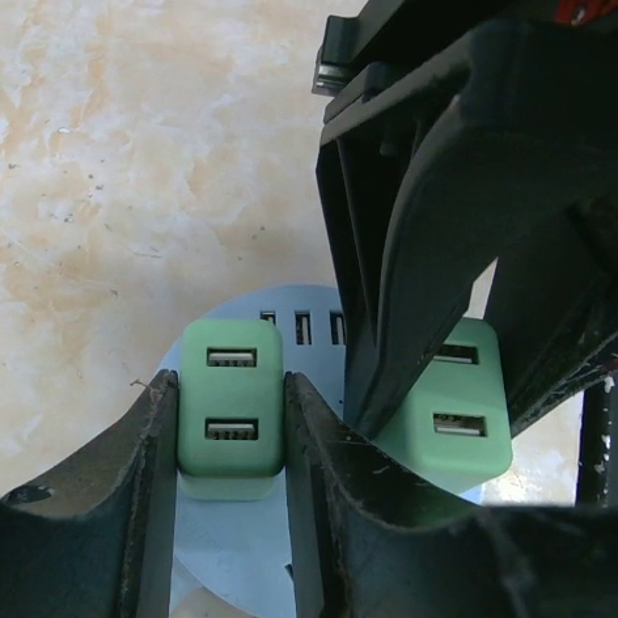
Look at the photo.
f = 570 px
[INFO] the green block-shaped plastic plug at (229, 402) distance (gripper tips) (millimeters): 16
